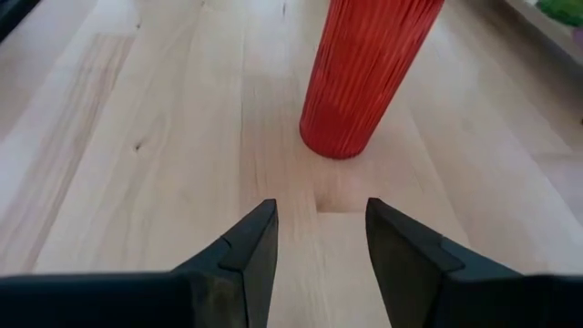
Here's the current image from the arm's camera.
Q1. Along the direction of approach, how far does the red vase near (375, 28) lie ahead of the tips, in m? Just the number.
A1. 0.058

